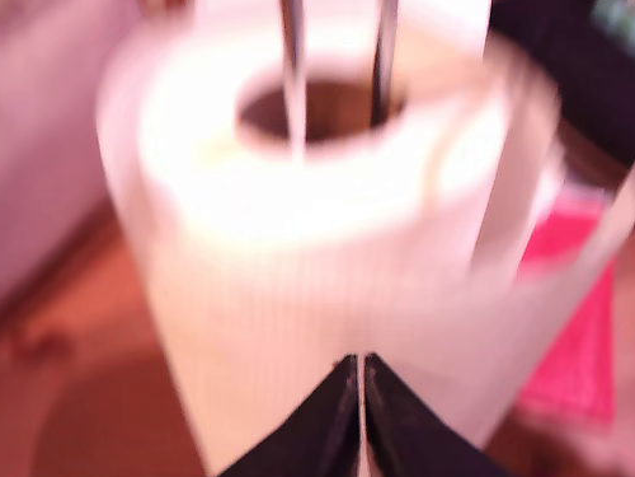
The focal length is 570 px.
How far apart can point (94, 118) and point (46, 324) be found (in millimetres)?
134

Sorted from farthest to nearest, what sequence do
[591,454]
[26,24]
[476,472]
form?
1. [26,24]
2. [591,454]
3. [476,472]

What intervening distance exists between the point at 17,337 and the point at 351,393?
0.31 m

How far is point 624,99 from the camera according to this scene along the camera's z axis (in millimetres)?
404

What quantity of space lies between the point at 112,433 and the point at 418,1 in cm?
35.3

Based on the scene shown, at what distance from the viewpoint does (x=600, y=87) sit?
1.360ft

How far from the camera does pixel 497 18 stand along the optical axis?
0.48 meters

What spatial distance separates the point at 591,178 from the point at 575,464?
0.22 metres

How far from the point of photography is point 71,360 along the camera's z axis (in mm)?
347

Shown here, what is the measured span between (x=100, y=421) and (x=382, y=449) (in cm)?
26.6

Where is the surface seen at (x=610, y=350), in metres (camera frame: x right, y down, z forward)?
(0.176, 0.067, 0.339)

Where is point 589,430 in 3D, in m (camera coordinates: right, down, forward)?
(0.149, 0.105, 0.309)

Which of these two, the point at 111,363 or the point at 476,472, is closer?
the point at 476,472

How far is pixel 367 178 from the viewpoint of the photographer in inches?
5.33

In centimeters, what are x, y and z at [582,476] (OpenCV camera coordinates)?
(13.8, 12.4, 29.5)

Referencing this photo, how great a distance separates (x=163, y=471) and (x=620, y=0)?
51.2 cm

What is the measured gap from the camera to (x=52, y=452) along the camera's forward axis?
0.31 m

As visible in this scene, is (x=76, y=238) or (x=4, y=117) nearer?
(x=4, y=117)

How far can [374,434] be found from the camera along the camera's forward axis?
4.24 inches

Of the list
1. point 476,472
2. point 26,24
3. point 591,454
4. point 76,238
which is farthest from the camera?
point 76,238

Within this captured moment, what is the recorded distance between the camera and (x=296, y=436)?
9.3 centimetres

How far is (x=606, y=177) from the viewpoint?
423 mm

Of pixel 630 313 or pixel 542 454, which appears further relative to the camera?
pixel 630 313
